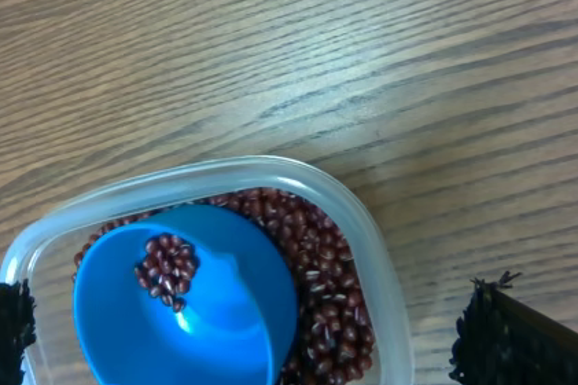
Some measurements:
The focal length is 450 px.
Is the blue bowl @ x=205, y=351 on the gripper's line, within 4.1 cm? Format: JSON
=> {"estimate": false}
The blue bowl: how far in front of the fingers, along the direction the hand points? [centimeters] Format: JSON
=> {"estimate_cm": 7.3}
